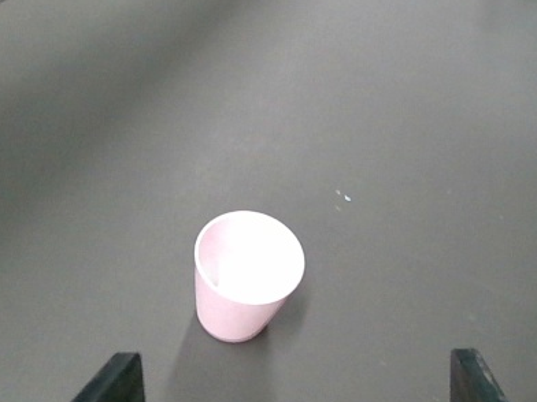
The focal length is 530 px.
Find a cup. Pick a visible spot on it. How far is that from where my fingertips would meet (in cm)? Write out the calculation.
Where the fingertips would meet: at (300, 386), depth ≈ 16.4 cm
Cup: at (248, 278), depth ≈ 41.4 cm
Ahead = object depth - fingertip depth = 41.4 - 16.4 = 25.0 cm
Right of the fingertips ≈ -5.6 cm
Down from the fingertips ≈ 1.0 cm
Total distance = √(ahead² + right² + down²) = √(25.0² + (-5.6)² + 1.0²) = 25.6 cm
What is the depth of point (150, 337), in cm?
39.6
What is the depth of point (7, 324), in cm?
37.1
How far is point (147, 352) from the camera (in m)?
0.388
